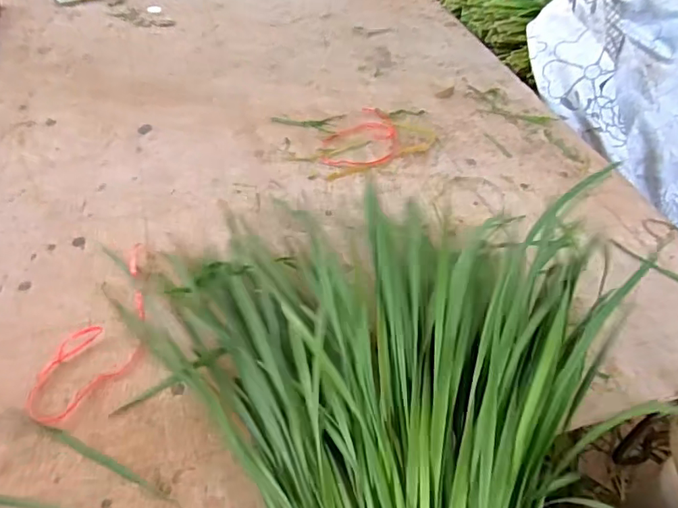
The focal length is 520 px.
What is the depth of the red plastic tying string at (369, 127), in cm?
72.2
